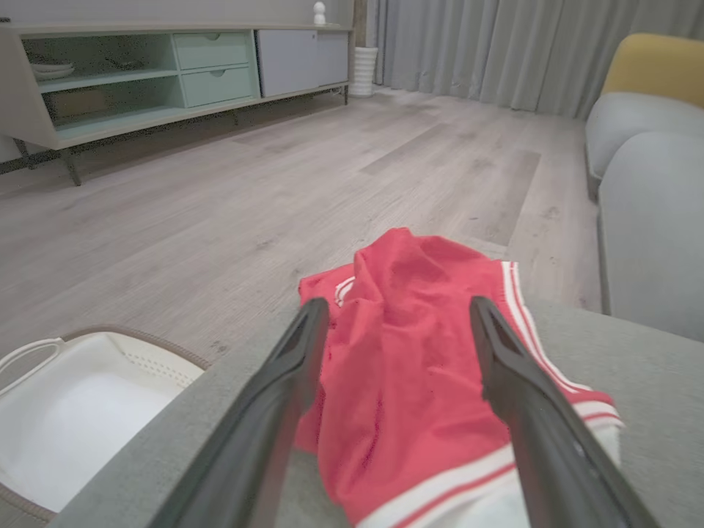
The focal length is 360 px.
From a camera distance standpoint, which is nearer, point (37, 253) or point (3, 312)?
point (3, 312)

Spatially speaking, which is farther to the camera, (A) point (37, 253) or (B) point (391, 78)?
(B) point (391, 78)

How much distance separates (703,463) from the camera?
0.18 metres

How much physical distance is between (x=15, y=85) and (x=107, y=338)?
1.23 metres

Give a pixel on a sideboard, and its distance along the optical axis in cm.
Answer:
(148, 73), 157.3 cm

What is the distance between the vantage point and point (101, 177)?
1.53 m

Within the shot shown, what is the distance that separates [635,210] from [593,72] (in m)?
2.86

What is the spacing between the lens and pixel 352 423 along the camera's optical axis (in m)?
0.18

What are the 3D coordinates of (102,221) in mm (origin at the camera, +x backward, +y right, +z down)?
(-1231, -795, -136)

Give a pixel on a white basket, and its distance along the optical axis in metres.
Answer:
(67,411), 0.536 metres

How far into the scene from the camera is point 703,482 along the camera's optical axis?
6.71 inches

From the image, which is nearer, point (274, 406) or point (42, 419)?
point (274, 406)

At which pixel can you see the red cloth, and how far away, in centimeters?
(404, 411), 20.2 centimeters

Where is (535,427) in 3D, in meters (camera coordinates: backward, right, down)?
(-0.062, 0.035, 0.031)

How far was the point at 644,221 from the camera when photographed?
2.298 ft

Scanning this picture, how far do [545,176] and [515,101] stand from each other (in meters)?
1.86

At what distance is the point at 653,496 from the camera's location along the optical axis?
0.549ft

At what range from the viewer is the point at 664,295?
49.5cm

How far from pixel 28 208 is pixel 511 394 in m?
1.68

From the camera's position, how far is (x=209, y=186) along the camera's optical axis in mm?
1480
